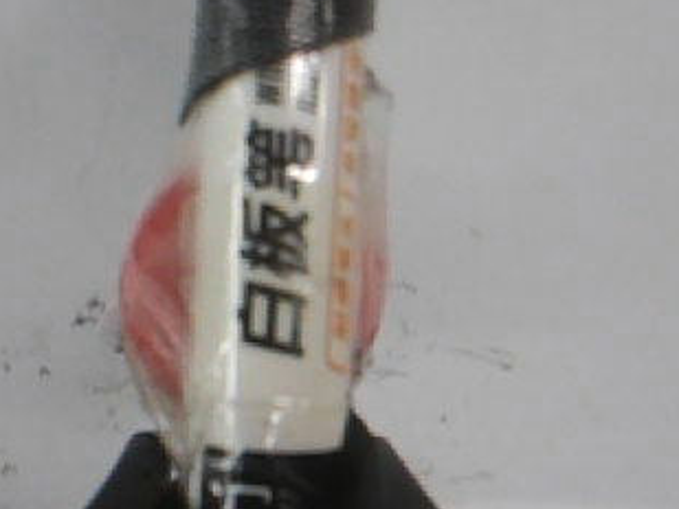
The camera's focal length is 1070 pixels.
Pick the farther one: the point at <49, 450> or the point at <247, 255>.
(A) the point at <247, 255>
(B) the point at <49, 450>

B

what depth is the point at <515, 343> at
(A) 384 mm
(B) 210 mm

B

Distance of the point at <629, 356> from the lens?
(A) 213 mm
(B) 395 mm
(C) 115 mm

A

I need the actual distance from the point at <220, 249> to the point at <629, 356>, not the on-screen one.
(A) 131 mm
(B) 216 mm
(C) 48 mm
(D) 80 mm

A

If you stretched a string from the point at <49, 450> straight to the point at <247, 255>, how long would it be?
(A) 534 mm
(B) 265 mm
(C) 131 mm

C

How long would a straight line from the point at <515, 343> to the point at <40, 325> be?
(A) 49 mm
(B) 92 mm

B

